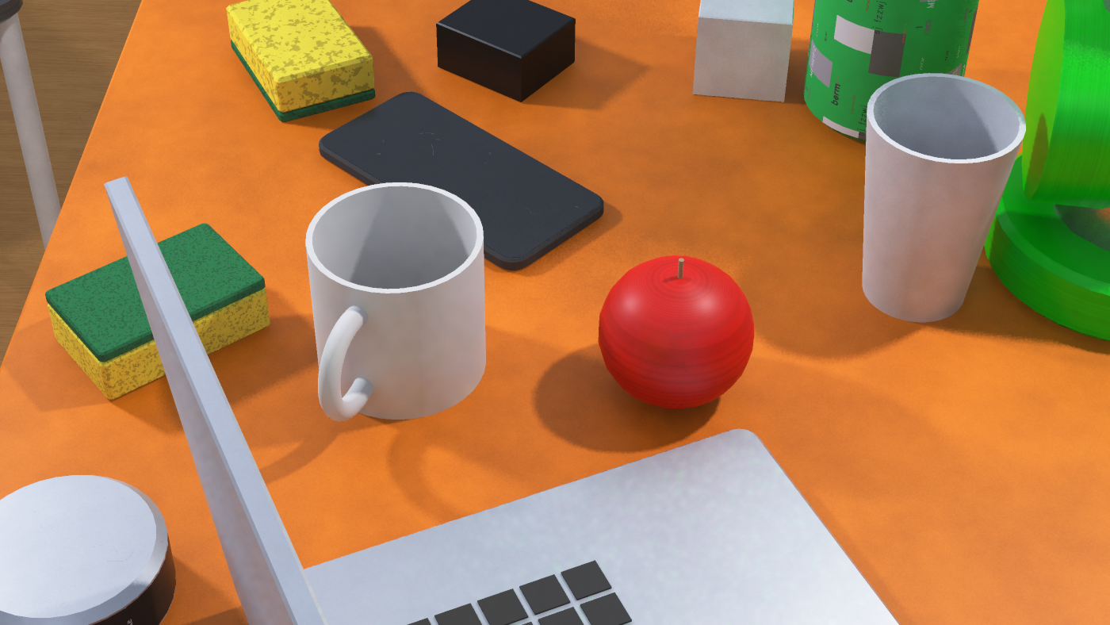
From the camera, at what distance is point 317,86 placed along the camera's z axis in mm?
995

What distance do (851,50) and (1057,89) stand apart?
6.48 inches

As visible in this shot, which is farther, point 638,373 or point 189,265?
point 189,265

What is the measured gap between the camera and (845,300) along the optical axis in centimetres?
88.8

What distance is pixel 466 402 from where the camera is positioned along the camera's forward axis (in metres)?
0.829

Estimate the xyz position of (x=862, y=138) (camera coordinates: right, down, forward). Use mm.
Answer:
(173, -98, 984)

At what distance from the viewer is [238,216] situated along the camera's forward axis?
3.066 ft

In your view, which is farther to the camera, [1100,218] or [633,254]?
[633,254]

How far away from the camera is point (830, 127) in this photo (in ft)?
3.258

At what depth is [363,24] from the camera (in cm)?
108.0

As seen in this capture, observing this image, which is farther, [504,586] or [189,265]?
[189,265]

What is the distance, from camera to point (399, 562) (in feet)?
2.423

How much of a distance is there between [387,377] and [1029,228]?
1.089 ft

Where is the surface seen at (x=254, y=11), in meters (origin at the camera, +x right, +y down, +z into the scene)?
(-0.178, -0.178, 1.035)

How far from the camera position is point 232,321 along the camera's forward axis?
849 mm

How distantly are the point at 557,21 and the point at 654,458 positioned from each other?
0.339 metres

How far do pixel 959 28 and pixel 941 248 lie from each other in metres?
0.167
